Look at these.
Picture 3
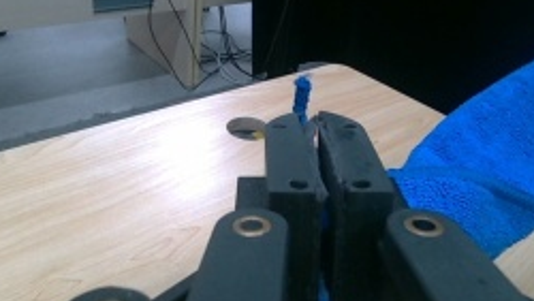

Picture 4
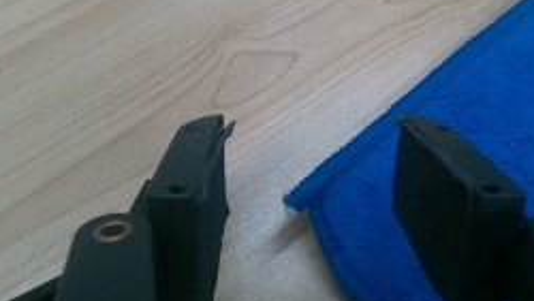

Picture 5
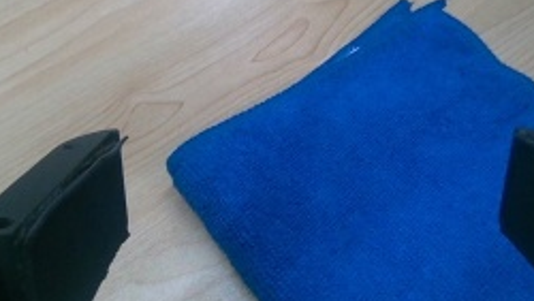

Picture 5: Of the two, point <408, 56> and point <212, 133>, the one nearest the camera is point <212, 133>.
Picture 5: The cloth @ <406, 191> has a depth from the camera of 7.1 inches.
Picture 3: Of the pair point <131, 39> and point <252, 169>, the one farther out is point <131, 39>.
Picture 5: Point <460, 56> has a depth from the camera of 8.1 inches.
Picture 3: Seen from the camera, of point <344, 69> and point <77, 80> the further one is point <77, 80>.
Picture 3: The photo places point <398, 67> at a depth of 58.6 inches.
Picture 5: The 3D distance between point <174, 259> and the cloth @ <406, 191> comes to 3.6 inches.
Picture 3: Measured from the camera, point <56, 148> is 17.9 inches away.
